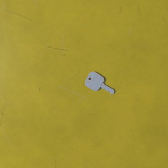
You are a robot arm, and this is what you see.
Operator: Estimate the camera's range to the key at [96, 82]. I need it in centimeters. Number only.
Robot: 33.5
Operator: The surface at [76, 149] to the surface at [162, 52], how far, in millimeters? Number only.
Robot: 189
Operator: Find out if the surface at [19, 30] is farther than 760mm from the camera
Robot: No.
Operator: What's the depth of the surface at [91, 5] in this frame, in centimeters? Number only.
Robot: 32.7
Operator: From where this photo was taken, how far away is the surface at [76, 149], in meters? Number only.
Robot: 0.349
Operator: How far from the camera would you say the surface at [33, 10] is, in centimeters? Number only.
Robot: 32.7
